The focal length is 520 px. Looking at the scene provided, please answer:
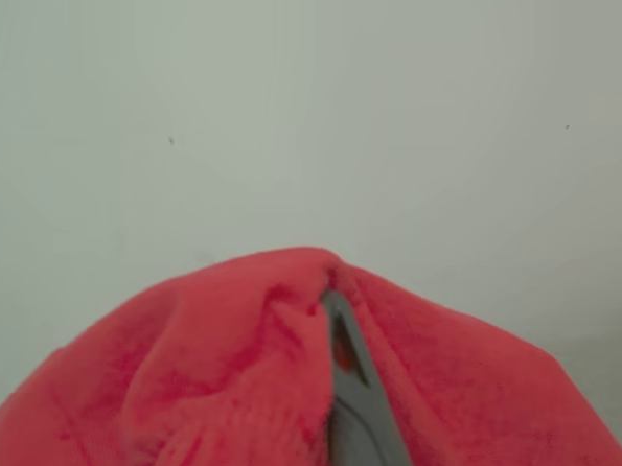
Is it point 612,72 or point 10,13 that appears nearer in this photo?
point 10,13

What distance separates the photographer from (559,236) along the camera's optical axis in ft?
2.42

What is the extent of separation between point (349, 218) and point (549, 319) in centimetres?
36.0

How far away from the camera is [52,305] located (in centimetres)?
63.7

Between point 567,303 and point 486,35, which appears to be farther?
point 567,303

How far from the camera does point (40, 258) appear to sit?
0.62 meters

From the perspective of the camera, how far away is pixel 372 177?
26.72 inches

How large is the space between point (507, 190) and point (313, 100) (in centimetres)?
29.6

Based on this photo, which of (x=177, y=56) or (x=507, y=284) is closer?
(x=177, y=56)

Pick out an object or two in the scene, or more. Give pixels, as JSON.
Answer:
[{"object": "red cloth", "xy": [196, 442]}]

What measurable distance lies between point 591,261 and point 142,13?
692 millimetres

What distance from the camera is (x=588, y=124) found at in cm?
69.8

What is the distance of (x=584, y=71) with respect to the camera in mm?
680

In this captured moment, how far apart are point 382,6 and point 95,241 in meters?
0.45

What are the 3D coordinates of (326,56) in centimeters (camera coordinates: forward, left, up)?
(63.5, -1.8, 21.2)

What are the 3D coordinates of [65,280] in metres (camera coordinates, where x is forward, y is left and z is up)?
(0.635, 0.306, -0.059)

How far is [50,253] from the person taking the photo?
0.62 m

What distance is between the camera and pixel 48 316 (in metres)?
0.64
